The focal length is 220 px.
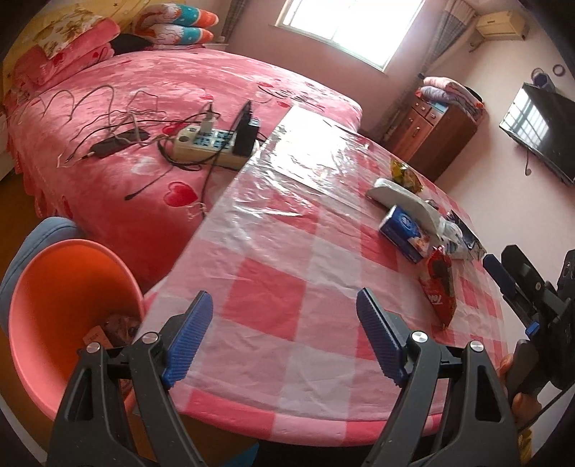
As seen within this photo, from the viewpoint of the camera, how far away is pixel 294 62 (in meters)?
2.045

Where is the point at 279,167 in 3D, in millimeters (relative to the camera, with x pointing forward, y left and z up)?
(279, 7, 88)

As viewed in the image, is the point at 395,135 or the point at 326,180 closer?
the point at 326,180

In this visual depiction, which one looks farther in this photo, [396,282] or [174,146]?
[174,146]

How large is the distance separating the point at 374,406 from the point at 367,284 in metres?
0.122

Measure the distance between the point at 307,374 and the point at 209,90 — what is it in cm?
84.9

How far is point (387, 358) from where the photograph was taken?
0.072m

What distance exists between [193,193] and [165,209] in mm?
54

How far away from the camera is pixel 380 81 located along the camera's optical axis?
1.908 meters

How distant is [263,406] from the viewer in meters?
0.113

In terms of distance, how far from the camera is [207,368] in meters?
0.117

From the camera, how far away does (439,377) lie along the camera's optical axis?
5.6cm

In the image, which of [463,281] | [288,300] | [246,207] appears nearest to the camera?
[288,300]

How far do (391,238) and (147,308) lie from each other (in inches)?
10.83

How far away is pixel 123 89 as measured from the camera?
512 mm

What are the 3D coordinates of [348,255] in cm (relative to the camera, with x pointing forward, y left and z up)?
(22.4, -6.8, -2.2)

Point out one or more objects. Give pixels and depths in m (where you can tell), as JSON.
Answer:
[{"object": "power strip", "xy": [212, 142], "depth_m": 0.392}, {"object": "worktop", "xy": [288, 287], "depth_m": 0.177}, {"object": "orange bin", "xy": [68, 309]}, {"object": "bed", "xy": [144, 90], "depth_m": 0.536}]

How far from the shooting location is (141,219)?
27.1cm
